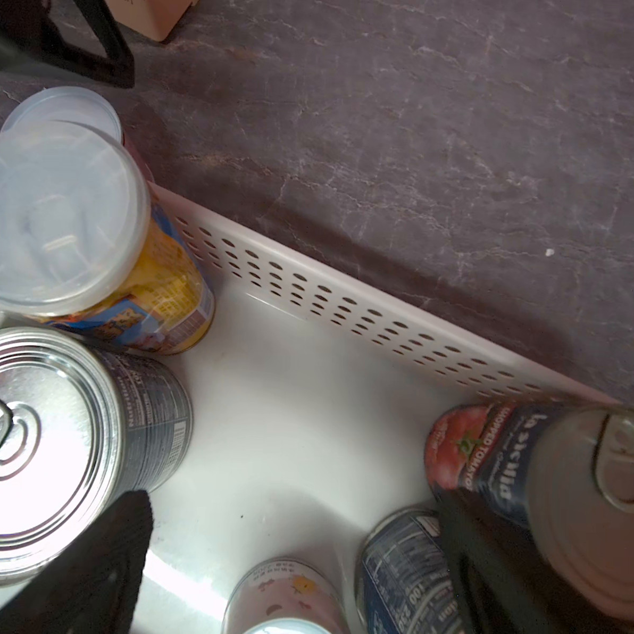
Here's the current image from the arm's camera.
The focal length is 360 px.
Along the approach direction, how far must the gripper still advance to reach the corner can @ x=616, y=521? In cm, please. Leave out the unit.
2.6

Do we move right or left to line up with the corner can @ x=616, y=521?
right

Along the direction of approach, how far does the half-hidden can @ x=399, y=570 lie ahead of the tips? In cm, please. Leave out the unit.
4.0

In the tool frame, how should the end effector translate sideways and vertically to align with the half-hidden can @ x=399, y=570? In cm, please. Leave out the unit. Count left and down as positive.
-5.2, 9.5

